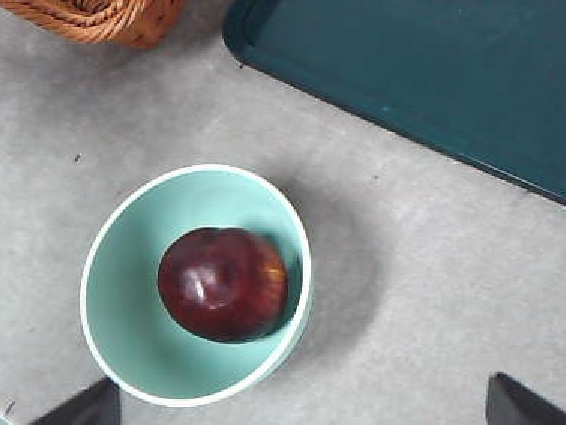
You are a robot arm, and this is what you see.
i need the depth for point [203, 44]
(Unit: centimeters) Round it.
The depth is 44 cm.
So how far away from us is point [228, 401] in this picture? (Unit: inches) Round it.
Around 14 in.
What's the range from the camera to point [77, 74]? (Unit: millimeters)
The camera is 469 mm from point [77, 74].
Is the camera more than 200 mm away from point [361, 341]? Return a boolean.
True
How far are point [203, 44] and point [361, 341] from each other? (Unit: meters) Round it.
Somewhere around 0.22 m.
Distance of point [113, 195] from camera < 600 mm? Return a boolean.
True
